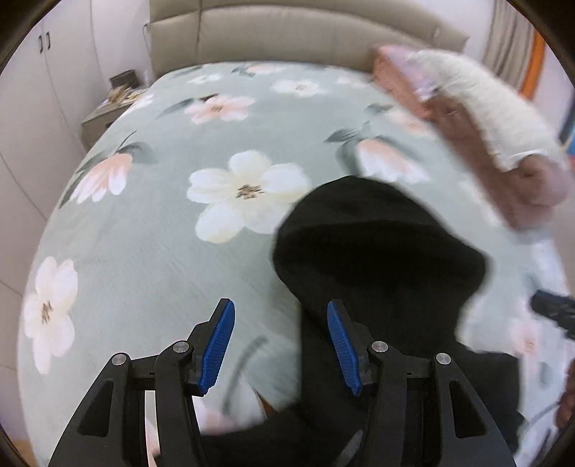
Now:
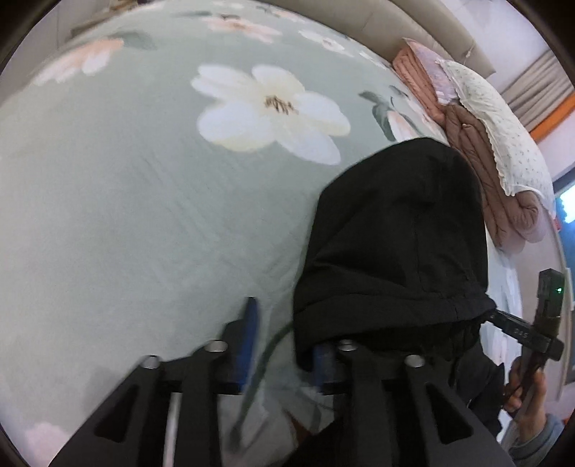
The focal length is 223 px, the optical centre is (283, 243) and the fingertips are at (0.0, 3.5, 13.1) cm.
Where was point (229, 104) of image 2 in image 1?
[214, 206]
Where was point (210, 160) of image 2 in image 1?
[204, 254]
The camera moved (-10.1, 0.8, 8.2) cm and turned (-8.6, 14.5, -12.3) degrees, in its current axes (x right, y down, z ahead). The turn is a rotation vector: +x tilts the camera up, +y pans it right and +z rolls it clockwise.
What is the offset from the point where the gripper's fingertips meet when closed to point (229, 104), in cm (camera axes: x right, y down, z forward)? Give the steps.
Match in image 1: (214, 206)
Lens distortion: noticeable, but triangulation still works here
With the camera's turn undone = (214, 206) rotated by (8.6, -14.5, 12.3) degrees = (156, 141)
Parallax in x = 156 - 229 = -73 px
Pixels from centre = 156 - 283 = -127 px
Depth = (focal length * move right - pixels from centre * move ahead) / parallax = (223 * (-10.1) - (-127) * 8.2) / (-73) = (-2252.3 - (-1041.4)) / (-73) = -1210.9 / (-73) = 16.6 cm
Right of the camera ≈ -4.7 cm
Down from the camera ≈ -12.4 cm
From the fingertips = (right, down, depth) - fingertips = (-4.7, -12.4, 16.6) - (0.0, 3.5, 13.1) = (-4.7, -15.9, 3.5) cm
Between the fingers? no
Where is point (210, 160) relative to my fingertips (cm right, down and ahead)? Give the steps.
Match in image 1: (204, 254)
Lens distortion: small
With the camera's turn undone = (204, 254) rotated by (8.6, -14.5, 12.3) degrees = (135, 193)
Parallax in x = 135 - 210 = -75 px
Pixels from centre = 135 - 283 = -148 px
Depth = (focal length * move right - pixels from centre * move ahead) / parallax = (223 * (-10.1) - (-148) * 8.2) / (-75) = (-2252.3 - (-1213.6)) / (-75) = -1038.7 / (-75) = 13.8 cm
Right of the camera ≈ -5.0 cm
Down from the camera ≈ -5.7 cm
From the fingertips = (right, down, depth) - fingertips = (-5.0, -5.7, 13.8) - (0.0, 3.5, 13.1) = (-5.0, -9.2, 0.7) cm
Between the fingers? no
